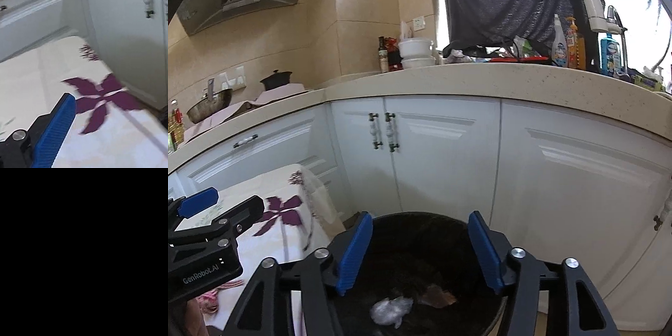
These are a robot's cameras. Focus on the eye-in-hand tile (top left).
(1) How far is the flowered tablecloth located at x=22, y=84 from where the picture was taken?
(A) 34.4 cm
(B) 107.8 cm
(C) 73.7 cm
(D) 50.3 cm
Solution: A
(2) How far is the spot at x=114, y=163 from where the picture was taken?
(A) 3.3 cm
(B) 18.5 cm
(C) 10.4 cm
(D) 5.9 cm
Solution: B
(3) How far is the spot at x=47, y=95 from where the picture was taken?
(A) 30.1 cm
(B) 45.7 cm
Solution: A
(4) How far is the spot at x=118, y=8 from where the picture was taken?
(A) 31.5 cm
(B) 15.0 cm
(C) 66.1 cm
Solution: C
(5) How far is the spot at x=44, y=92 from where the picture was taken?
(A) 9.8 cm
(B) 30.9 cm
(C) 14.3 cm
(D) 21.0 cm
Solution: B
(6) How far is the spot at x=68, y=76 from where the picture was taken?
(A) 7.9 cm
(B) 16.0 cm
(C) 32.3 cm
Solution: C
